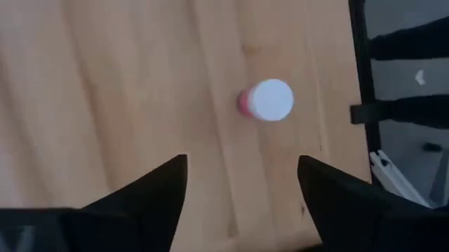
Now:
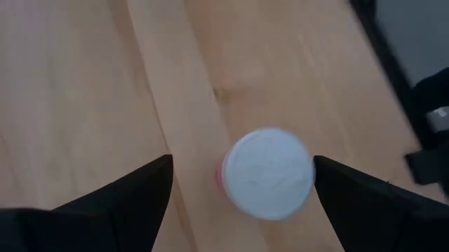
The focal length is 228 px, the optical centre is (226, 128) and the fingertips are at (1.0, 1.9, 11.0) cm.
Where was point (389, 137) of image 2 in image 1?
[344, 93]
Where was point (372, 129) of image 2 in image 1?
[335, 87]
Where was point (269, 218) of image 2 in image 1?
[270, 119]
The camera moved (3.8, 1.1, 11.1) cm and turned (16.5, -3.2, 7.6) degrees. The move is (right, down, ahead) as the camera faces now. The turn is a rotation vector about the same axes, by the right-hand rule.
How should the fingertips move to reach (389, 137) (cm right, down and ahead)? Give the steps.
Match in image 1: (344, 93)
Lens distortion: small
Corrected for the turn = (344, 93) rotated by (-16.5, 3.2, -7.6) degrees = (358, 142)
Disparity in x = 358 - 389 = -31 px
Pixels from centre = 358 - 226 = 132 px
Depth = (focal length * move right - pixels from centre * move ahead) / disparity = (228 * 3.8 - 132 * 11.1) / (-31) = (866.4 - 1465.2) / (-31) = -598.8 / (-31) = 19.3 cm
Right of the camera: about 14.1 cm
Down from the camera: about 0.8 cm
Offset = (right, down, depth) - fingertips = (14.1, 0.8, 19.3) - (1.0, 1.9, 11.0) = (13.1, -1.1, 8.3) cm
Between the fingers? no
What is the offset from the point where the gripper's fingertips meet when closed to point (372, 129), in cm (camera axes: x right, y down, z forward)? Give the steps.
Match in image 1: (335, 87)
Lens distortion: small
Corrected for the turn = (335, 87) rotated by (-16.5, 3.2, -7.6) degrees = (347, 138)
Disparity in x = 347 - 372 = -25 px
Pixels from centre = 347 - 226 = 121 px
Depth = (focal length * move right - pixels from centre * move ahead) / disparity = (228 * 3.8 - 121 * 11.1) / (-25) = (866.4 - 1343.1) / (-25) = -476.7 / (-25) = 19.1 cm
Right of the camera: about 12.5 cm
Down from the camera: about 0.1 cm
Offset = (right, down, depth) - fingertips = (12.5, 0.1, 19.1) - (1.0, 1.9, 11.0) = (11.5, -1.8, 8.1) cm
Between the fingers? no
